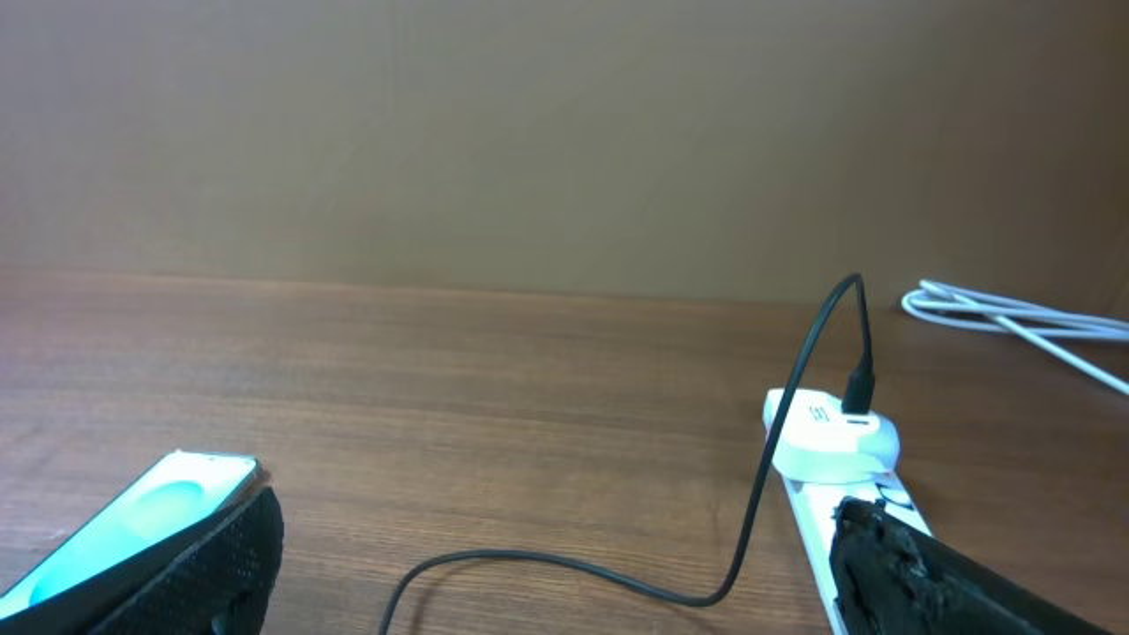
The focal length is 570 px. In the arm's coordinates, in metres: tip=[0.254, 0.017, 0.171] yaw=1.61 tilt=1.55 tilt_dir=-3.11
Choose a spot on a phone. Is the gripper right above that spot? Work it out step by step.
Phone: at (194, 482)
Where the gripper would land: below the picture
Error right in the picture: about -0.224 m
Error up in the picture: about 0.201 m
Picture right, in the arm's axes = (cos(yaw), sin(yaw)) = (cos(1.61), sin(1.61)) = (-0.039, 0.999)
Picture up, in the arm's axes = (-sin(yaw), cos(yaw)) = (-0.999, -0.039)
Move = error right * picture right + error up * picture up = -0.224 * (-0.039, 0.999) + 0.201 * (-0.999, -0.039) = (-0.192, -0.232) m
Goal = tip + move = (0.254, 0.017) + (-0.192, -0.232) = (0.062, -0.215) m
Distance to move = sqrt((-0.192)^2 + (-0.232)^2) = 0.301 m
Lined up (within 0.02 m)? 0.301 >= 0.02, so no
